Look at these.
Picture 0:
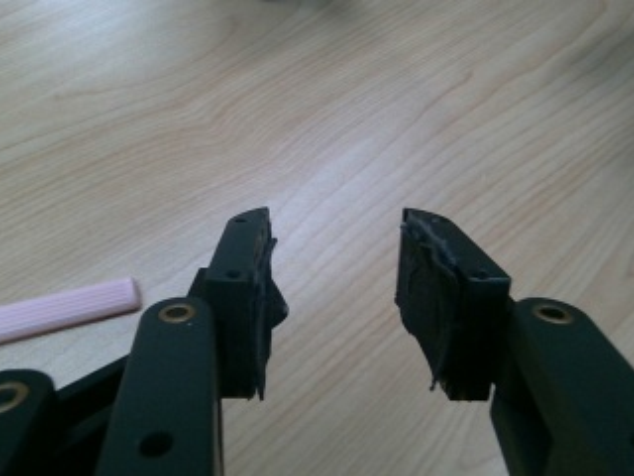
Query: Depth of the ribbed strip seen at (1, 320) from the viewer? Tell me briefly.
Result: Looks like 148 mm.
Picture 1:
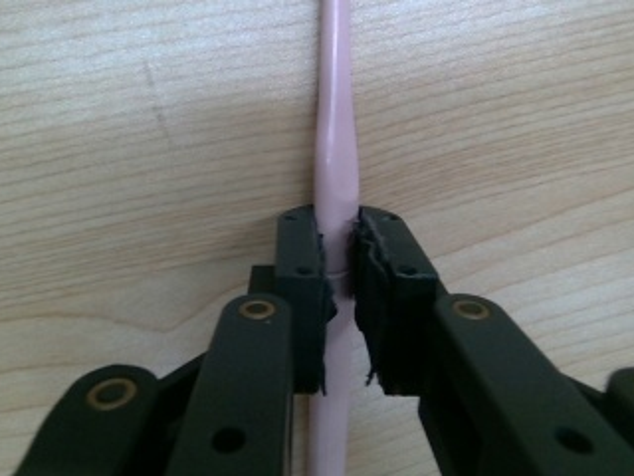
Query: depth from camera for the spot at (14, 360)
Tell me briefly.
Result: It's about 104 mm away.
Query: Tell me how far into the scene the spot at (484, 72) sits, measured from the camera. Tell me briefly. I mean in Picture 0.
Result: Approximately 244 mm.
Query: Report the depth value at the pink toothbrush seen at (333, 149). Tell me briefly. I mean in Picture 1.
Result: The pink toothbrush seen at (333, 149) sits about 95 mm away.
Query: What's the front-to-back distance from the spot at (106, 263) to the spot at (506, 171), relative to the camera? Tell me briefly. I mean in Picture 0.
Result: 58 mm, approximately.
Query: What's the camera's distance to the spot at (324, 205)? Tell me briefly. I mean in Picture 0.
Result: That's 192 mm.
